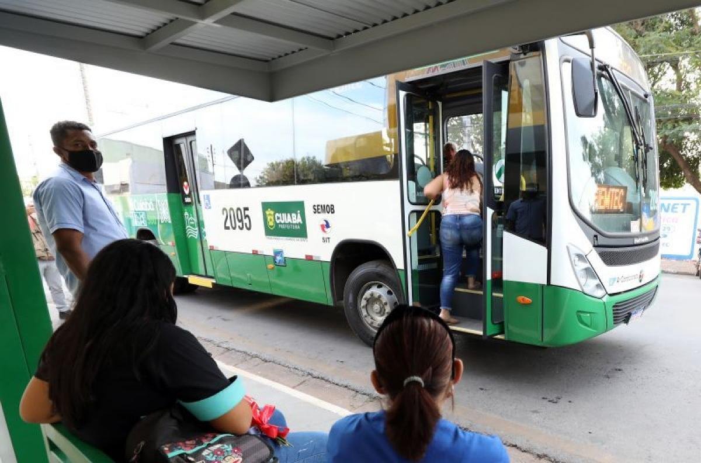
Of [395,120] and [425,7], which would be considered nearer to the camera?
[425,7]

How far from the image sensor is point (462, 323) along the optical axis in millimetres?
4527

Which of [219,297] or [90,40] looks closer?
[90,40]

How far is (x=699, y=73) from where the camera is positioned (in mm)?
10477

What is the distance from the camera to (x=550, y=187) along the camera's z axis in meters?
3.69

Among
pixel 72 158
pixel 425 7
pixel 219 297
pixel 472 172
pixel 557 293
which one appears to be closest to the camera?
pixel 425 7

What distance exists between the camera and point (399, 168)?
4.58 metres

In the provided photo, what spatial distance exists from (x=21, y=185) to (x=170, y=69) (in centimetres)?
96

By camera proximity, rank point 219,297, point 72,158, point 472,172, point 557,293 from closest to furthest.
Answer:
point 72,158 < point 557,293 < point 472,172 < point 219,297

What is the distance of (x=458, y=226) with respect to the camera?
453 centimetres

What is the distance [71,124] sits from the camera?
2.77 meters

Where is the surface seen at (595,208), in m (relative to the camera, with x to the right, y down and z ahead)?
(2.04, -0.19, 3.86)

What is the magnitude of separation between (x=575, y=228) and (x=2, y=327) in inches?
147

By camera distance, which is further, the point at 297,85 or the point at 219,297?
the point at 219,297

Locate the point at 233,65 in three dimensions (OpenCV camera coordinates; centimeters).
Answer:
(-71, -101, 282)

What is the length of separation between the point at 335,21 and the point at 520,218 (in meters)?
2.32

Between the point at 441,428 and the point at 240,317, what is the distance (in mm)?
5999

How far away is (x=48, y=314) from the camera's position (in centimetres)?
214

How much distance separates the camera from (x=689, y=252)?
1013cm

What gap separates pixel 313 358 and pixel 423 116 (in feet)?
9.29

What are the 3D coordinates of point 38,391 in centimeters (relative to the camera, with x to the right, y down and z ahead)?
(-105, 54, 157)

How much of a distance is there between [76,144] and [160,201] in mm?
5362

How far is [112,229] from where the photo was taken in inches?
111
